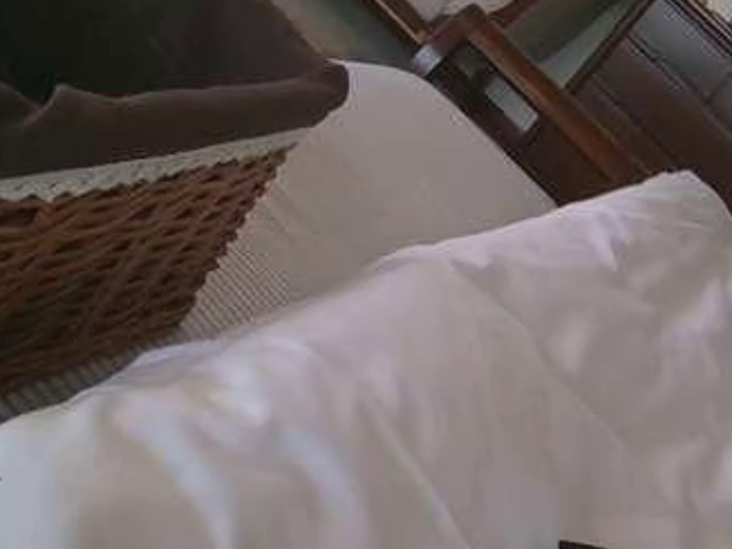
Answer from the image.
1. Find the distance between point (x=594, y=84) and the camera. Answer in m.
It's roughly 3.029 m from the lens.
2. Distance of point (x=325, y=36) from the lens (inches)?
Approximately 125.0 in.
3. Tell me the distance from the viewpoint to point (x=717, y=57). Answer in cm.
It's about 285.2 cm away.
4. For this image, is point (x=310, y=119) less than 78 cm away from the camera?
Yes
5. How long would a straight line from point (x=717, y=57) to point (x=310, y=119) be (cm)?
My estimate is 265.9 cm.
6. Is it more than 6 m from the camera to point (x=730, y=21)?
No
